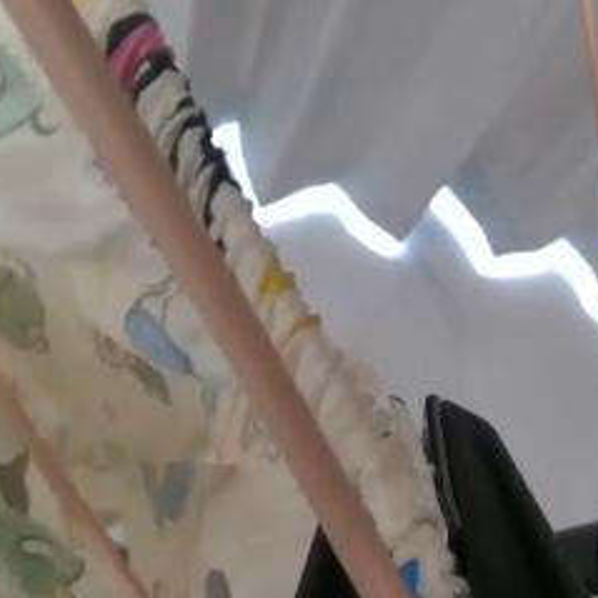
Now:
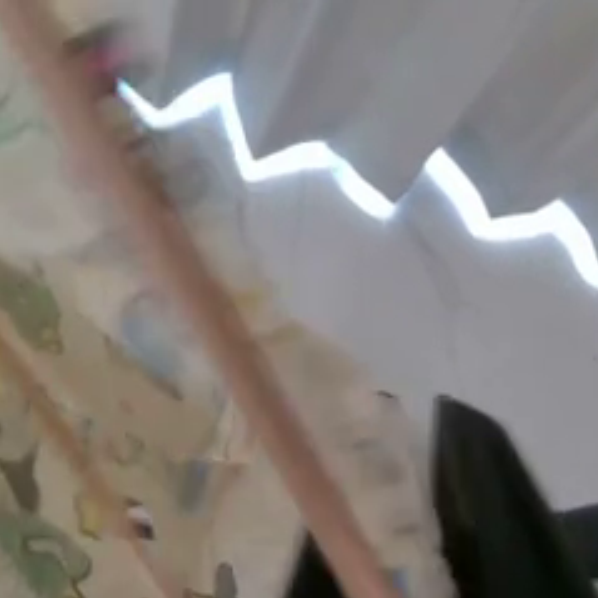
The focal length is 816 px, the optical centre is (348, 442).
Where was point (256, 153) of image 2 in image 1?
[263, 200]
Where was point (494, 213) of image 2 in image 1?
[498, 251]
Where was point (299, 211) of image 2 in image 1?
[306, 252]
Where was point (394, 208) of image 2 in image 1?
[402, 247]
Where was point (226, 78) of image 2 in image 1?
[234, 128]
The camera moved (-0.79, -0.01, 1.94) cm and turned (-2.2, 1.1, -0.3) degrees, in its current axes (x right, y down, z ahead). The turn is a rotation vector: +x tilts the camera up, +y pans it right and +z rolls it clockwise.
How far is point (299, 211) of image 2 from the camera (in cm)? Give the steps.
Same point in image 1: (306, 252)
Lens distortion: small
With the camera's turn undone = (306, 252) rotated by (2.2, -1.1, 0.3) degrees = (291, 218)
Parallax in x = 291 - 299 = -8 px, too small to triangulate
Depth: about 115.6 cm
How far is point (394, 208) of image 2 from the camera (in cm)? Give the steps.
Same point in image 1: (402, 247)
Lens distortion: small
With the camera's turn undone = (402, 247) rotated by (2.2, -1.1, 0.3) degrees = (388, 214)
Parallax in x = 388 - 394 = -6 px, too small to triangulate
Depth: about 119.7 cm
